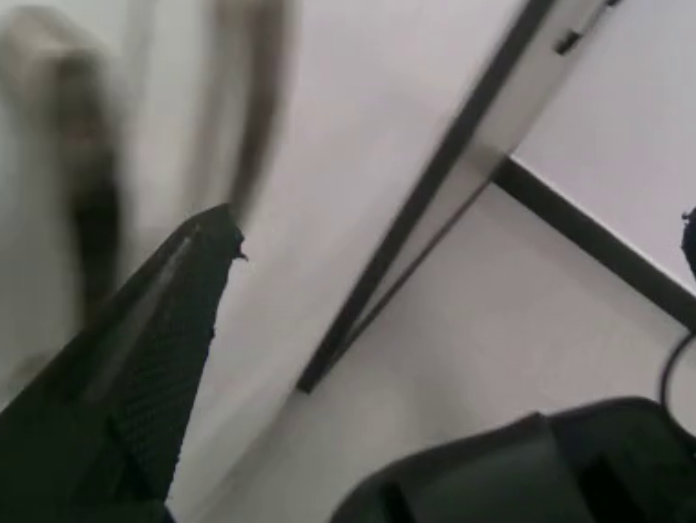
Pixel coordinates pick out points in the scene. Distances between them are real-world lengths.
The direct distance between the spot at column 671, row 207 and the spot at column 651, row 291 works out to 7.3 in.
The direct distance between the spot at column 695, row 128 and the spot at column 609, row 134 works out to 7.7 in.
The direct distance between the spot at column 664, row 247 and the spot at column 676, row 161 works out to 7.2 in.
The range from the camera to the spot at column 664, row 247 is 47.1 in.
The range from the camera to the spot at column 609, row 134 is 42.7 in.
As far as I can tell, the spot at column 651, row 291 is 47.7 in from the camera.
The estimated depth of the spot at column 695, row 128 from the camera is 43.7 in.
